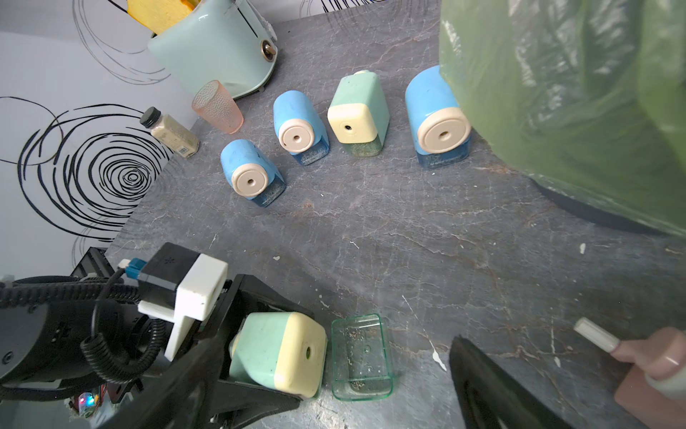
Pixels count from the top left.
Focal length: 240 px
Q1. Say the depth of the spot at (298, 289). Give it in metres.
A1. About 0.301 m.

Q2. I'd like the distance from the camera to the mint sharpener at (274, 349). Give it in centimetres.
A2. About 19.1 cm.

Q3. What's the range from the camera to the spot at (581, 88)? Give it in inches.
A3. About 3.2 in.

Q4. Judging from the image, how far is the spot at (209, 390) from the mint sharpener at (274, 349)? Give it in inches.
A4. About 4.3 in.

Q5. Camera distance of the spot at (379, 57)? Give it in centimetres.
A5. About 41.9 cm.

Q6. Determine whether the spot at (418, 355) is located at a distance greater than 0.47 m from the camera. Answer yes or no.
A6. No.

